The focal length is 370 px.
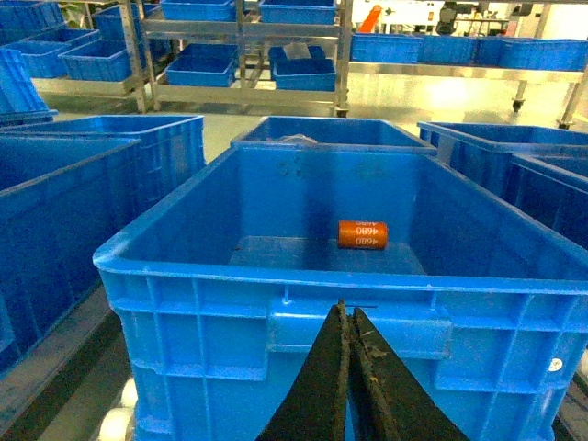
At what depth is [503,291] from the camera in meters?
0.194

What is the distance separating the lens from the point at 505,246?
32.4cm

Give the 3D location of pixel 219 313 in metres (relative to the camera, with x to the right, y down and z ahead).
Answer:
(-0.046, 0.049, 0.207)

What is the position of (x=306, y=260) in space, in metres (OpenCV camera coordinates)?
(0.009, 0.051, 0.575)

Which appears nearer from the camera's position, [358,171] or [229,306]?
[229,306]

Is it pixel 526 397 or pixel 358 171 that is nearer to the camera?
pixel 526 397

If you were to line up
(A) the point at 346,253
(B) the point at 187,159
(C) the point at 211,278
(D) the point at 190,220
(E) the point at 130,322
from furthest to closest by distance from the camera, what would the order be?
(B) the point at 187,159 > (A) the point at 346,253 > (D) the point at 190,220 > (E) the point at 130,322 > (C) the point at 211,278

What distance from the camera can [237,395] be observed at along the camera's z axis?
0.785ft

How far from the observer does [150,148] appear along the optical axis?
2.269ft

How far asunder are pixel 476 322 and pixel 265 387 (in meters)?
0.135

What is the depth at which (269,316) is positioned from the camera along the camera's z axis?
0.198 meters

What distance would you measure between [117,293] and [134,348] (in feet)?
0.141

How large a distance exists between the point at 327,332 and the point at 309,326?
115 mm

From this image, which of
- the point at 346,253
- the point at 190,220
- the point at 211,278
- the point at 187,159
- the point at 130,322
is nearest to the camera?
the point at 211,278

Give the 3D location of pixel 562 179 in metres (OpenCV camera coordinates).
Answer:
(0.352, -0.064, 0.491)

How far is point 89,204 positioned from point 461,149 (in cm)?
67.2

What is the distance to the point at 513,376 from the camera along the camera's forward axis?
22.9 cm

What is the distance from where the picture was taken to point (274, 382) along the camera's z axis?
0.234 m

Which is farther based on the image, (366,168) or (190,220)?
(366,168)

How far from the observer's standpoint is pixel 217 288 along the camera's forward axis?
205 mm

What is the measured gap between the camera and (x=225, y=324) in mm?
216

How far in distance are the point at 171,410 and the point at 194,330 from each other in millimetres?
67

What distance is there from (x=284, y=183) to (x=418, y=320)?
437 mm
